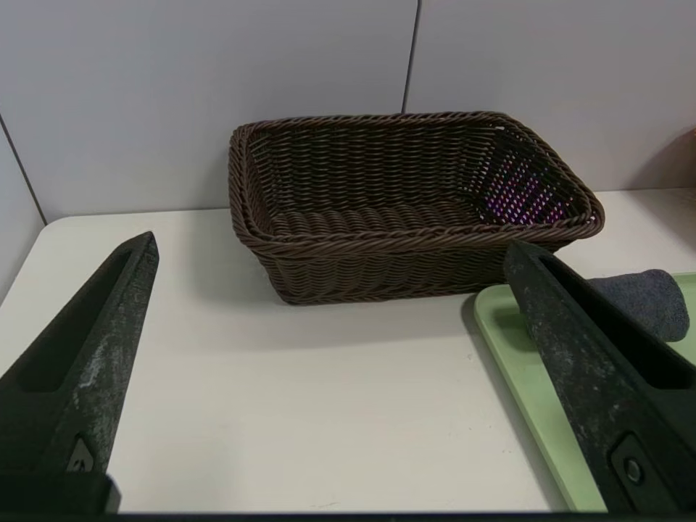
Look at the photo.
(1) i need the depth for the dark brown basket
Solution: 52.3 cm
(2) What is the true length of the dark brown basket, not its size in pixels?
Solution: 29.4 cm
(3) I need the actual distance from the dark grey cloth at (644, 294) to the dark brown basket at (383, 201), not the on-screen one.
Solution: 25.5 cm
